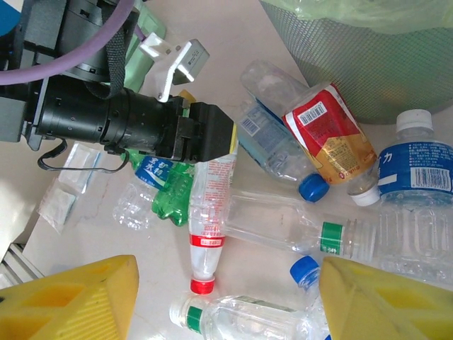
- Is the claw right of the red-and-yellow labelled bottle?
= No
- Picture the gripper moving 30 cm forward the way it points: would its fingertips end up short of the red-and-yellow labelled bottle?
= No
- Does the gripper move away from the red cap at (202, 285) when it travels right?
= Yes
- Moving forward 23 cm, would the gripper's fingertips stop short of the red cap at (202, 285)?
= No
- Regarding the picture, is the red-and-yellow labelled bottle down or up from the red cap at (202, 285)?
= up
